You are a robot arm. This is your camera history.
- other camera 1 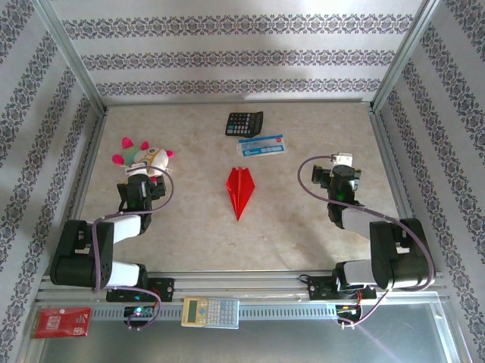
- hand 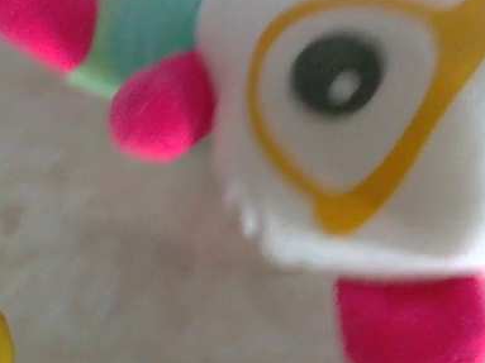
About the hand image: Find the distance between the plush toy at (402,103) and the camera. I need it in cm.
9.8 centimetres

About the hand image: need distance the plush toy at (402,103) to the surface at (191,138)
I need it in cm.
6.8 centimetres

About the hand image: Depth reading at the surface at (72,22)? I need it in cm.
16.8 centimetres

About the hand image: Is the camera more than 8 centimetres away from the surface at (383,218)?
Yes

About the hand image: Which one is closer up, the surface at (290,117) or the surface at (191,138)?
The surface at (290,117)

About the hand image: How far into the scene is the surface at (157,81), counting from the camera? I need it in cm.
14.1 centimetres

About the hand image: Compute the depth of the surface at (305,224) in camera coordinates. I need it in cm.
11.2 centimetres

